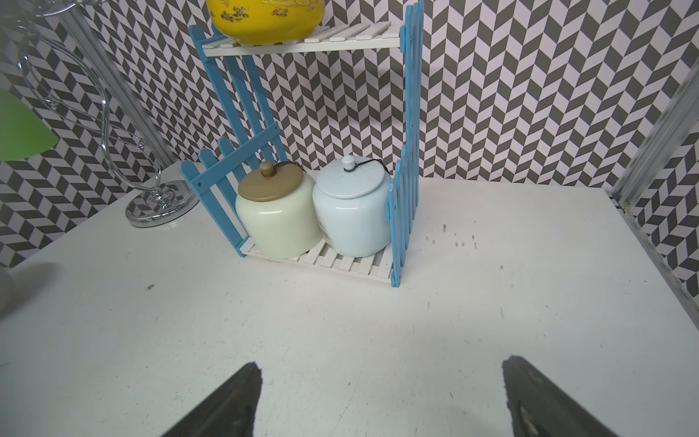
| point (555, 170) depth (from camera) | 509 millimetres |
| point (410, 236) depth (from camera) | 447 millimetres |
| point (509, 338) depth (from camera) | 314 millimetres |
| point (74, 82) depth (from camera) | 561 millimetres |
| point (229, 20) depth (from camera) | 259 millimetres |
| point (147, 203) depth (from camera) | 540 millimetres |
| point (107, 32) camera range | 555 millimetres |
